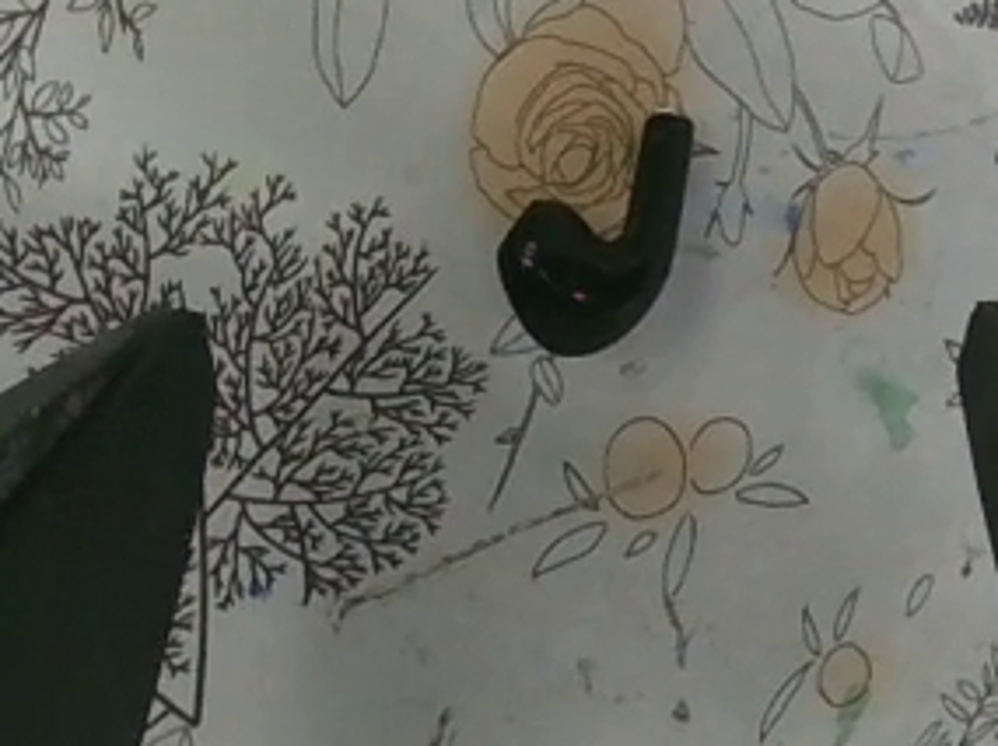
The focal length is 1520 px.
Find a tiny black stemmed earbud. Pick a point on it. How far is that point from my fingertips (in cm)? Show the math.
Where the fingertips would meet: pixel (580, 337), depth ≈ 14.9 cm
Tiny black stemmed earbud: pixel (579, 281), depth ≈ 17.0 cm
Forward = object depth - fingertip depth = 17.0 - 14.9 = 2.1 cm
Right of the fingertips ≈ 0.0 cm
Down from the fingertips ≈ -0.4 cm
Total distance = sqrt(forward^2 + right^2 + down^2) = sqrt(2.1^2 + 0.0^2 + (-0.4)^2) = 2.1 cm
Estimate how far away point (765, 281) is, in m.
0.191
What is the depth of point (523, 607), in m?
0.182
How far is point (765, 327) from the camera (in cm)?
19.2
